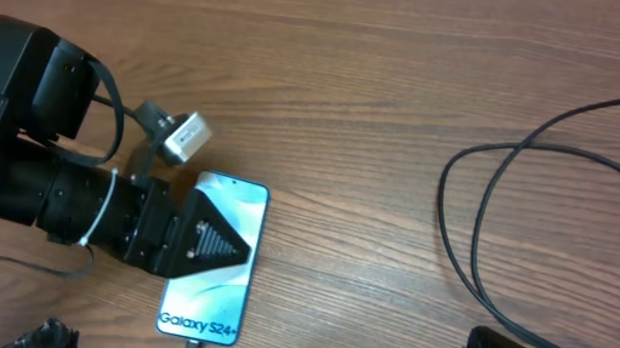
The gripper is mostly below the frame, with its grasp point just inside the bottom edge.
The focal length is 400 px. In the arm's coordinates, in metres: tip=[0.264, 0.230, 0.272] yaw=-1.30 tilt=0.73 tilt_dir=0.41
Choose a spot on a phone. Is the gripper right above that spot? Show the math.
Phone: pixel (202, 307)
Going straight down, the gripper lands at: (315, 327)
Error right in the image ≈ -0.104 m
Error up in the image ≈ 0.017 m
Image right, in the arm's axes = (cos(yaw), sin(yaw)) = (cos(-1.30), sin(-1.30)) = (0.267, -0.964)
Image up, in the arm's axes = (-sin(yaw), cos(yaw)) = (0.964, 0.267)
Move = error right × image right + error up × image up = -0.104 × (0.267, -0.964) + 0.017 × (0.964, 0.267) = (-0.011, 0.105) m
Target = tip + move = (0.264, 0.230) + (-0.011, 0.105) = (0.253, 0.335) m
Length of the move = √((-0.011)² + 0.105²) = 0.106 m
Lined up (within 0.02 m)? 0.106 ≥ 0.02, so no
